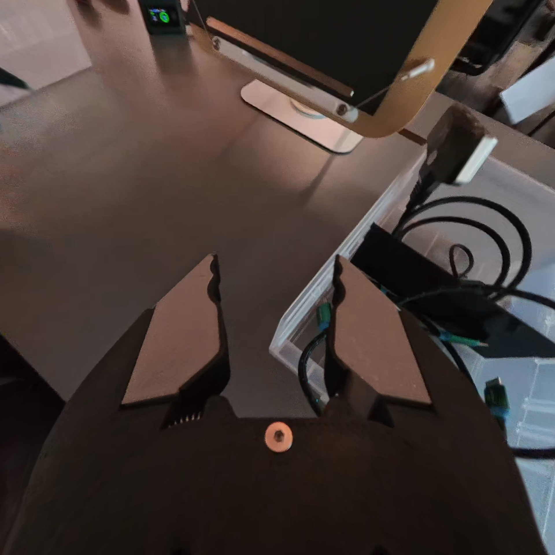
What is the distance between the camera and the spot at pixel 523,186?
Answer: The spot at pixel 523,186 sits about 241 millimeters away.
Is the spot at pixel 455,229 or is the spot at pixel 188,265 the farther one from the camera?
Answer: Probably the spot at pixel 455,229.
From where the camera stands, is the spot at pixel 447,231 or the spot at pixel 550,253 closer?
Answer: It looks like the spot at pixel 550,253 is nearer.
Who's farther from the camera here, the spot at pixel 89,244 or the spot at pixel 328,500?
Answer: The spot at pixel 89,244 is the farther one.
